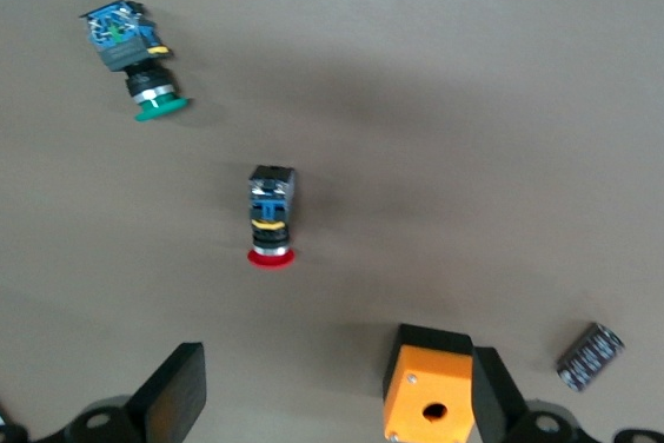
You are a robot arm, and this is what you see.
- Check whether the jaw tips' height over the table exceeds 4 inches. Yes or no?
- Yes.
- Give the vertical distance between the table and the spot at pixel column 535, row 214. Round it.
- Measured up from the table, the spot at pixel column 535, row 214 is at 0 inches.
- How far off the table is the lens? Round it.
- The camera is 14 inches above the table.
